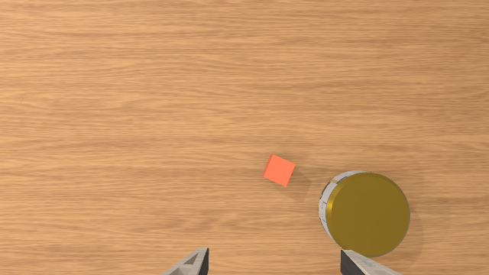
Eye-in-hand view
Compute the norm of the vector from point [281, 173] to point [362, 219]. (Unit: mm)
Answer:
91 mm
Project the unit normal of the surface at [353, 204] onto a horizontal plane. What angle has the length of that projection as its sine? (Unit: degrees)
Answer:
0 deg
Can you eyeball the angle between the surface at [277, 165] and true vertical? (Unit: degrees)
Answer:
90 deg
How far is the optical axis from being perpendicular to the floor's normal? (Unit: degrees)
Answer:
87 deg
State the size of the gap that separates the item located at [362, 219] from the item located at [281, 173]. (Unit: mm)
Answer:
43 mm
